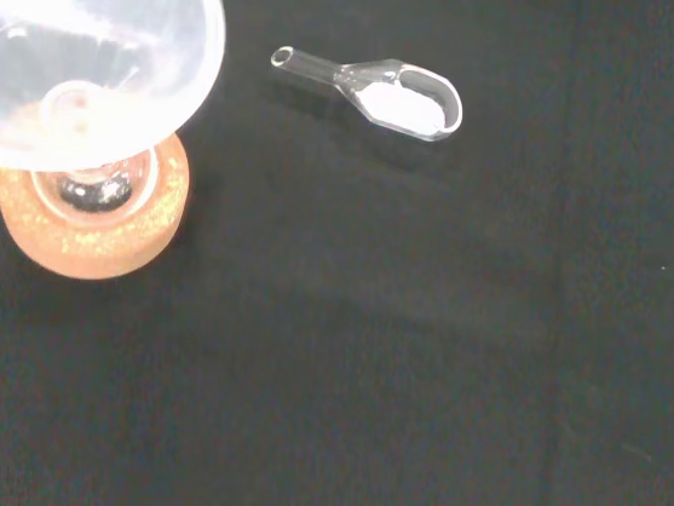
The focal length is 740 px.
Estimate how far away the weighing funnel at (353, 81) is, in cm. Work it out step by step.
True span: about 10.9 cm
Opposite edges: (272, 54), (461, 117)
Apparent span = sqrt((461 - 272)^2 + (117 - 54)^2) = 199 px
Depth = focal length * true span / apparent span = 740 * 10.9 / 199 = 40.5 cm
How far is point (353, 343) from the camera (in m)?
0.357
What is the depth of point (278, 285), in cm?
35.7
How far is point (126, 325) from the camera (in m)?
0.330
